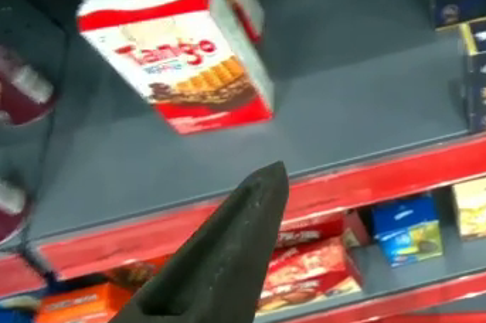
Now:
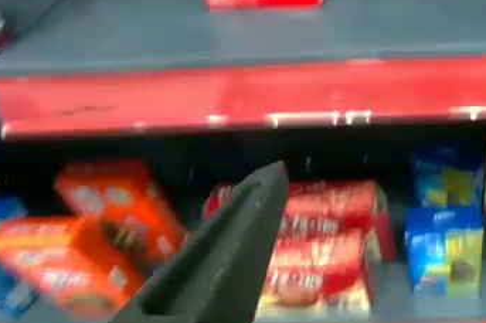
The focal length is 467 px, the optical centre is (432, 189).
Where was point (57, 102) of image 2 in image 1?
[94, 251]
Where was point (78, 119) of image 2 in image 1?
[114, 258]
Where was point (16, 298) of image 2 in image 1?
out of view
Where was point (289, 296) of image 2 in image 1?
[293, 298]
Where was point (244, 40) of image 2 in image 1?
[224, 172]
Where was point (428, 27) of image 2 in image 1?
[363, 132]
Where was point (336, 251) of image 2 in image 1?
[323, 259]
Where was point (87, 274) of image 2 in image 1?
hidden
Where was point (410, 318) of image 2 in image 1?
[392, 283]
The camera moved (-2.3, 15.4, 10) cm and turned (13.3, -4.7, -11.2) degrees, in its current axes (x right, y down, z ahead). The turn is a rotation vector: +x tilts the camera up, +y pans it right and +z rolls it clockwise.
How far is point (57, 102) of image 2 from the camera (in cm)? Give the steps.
In image 1: (94, 251)
Lens distortion: small
With the camera's turn undone = (94, 251) rotated by (-13.3, 4.7, 11.2) degrees = (121, 295)
Shift in y = 295 - 102 = 193 px
Pixels from centre = 295 - 189 = 106 px
Depth = (focal length * move down - pixels from centre * move ahead) / shift = (467 * 15.4 - 106 * 10) / 193 = (7191.8 - 1060) / 193 = 6131.8 / 193 = 31.8 cm
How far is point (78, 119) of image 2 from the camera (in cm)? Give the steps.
In image 1: (114, 258)
Lens distortion: small
With the camera's turn undone = (114, 258) rotated by (-13.3, 4.7, 11.2) degrees = (137, 306)
Shift in y = 306 - 119 = 187 px
Pixels from centre = 306 - 189 = 117 px
Depth = (focal length * move down - pixels from centre * move ahead) / shift = (467 * 15.4 - 117 * 10) / 187 = (7191.8 - 1170) / 187 = 6021.8 / 187 = 32.2 cm
